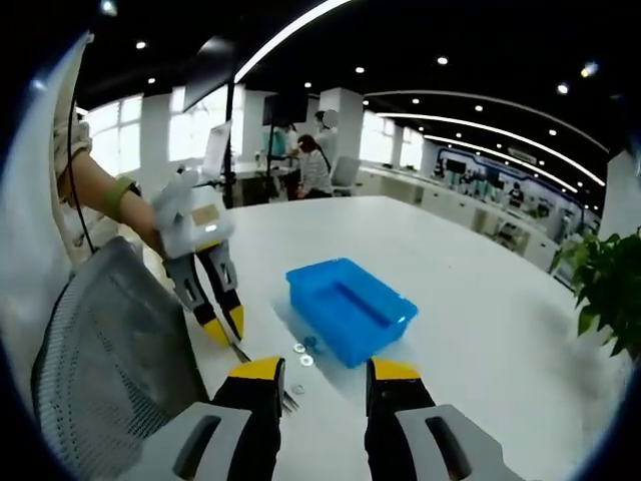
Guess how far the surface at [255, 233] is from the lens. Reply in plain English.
The camera is 0.56 meters from the surface at [255, 233].
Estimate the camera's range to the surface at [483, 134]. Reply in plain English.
Close to 3.56 meters.
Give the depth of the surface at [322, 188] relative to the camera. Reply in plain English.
Looks like 2.26 meters.
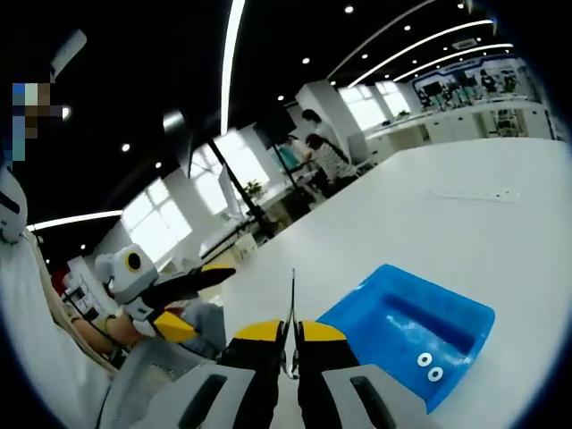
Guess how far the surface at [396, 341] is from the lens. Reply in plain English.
The camera is 0.16 meters from the surface at [396, 341].
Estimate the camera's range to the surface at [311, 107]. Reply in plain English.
Close to 3.54 meters.
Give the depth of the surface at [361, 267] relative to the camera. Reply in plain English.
Looks like 0.32 meters.
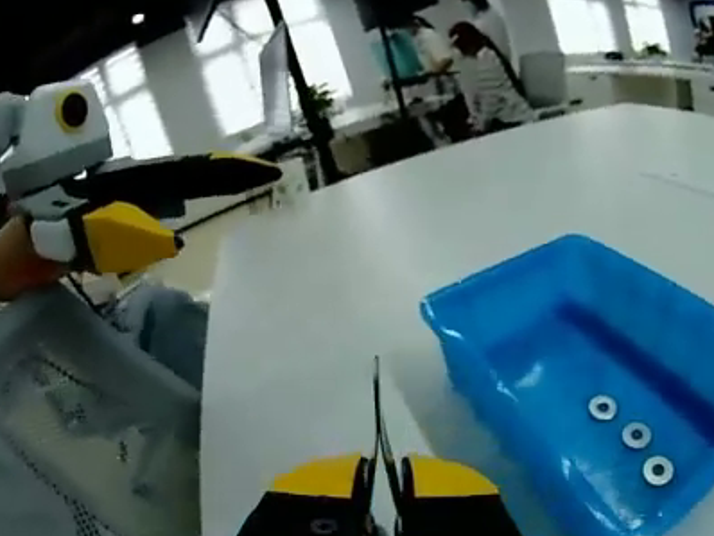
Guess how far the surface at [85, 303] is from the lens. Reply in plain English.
The camera is 0.23 meters from the surface at [85, 303].
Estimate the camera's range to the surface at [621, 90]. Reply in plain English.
Close to 2.20 meters.
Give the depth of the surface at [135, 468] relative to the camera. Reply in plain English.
Looks like 0.19 meters.
